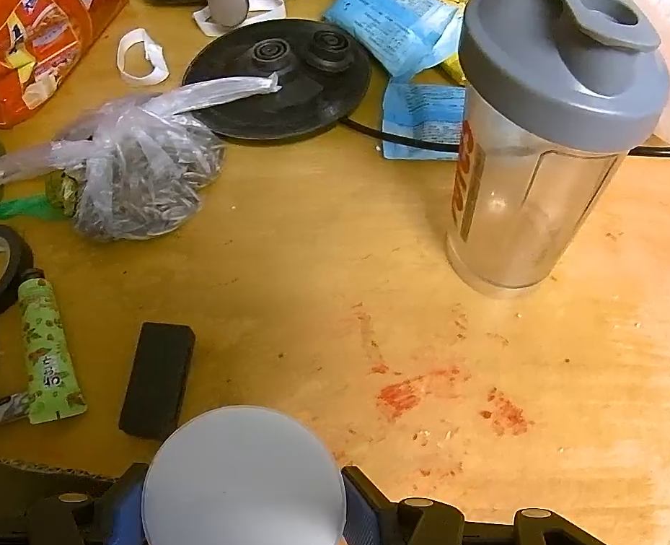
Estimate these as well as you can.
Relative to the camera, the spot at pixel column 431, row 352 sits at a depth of 315 mm.
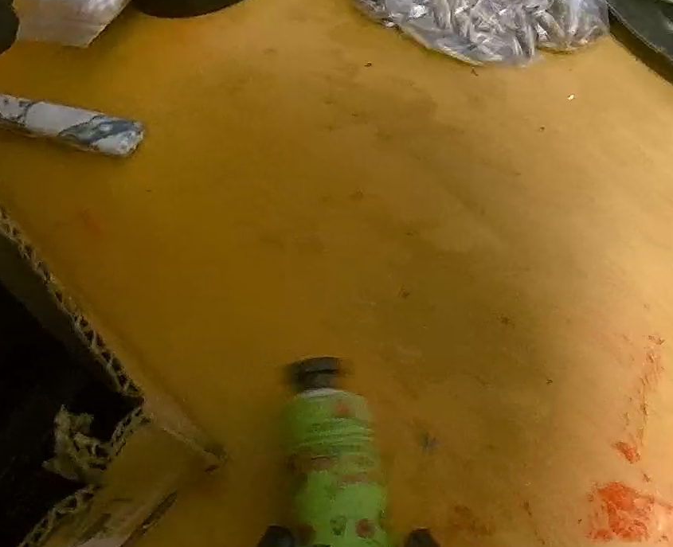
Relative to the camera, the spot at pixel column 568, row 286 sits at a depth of 197 mm.
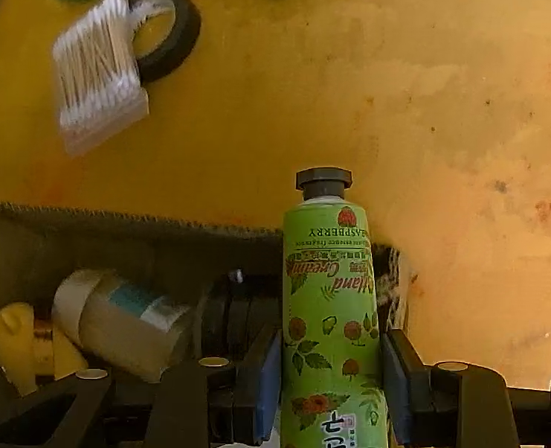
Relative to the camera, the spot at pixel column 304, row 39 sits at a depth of 336 mm.
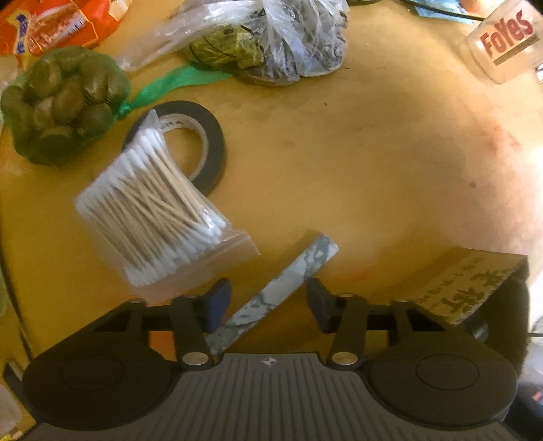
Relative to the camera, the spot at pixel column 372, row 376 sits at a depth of 52 mm.
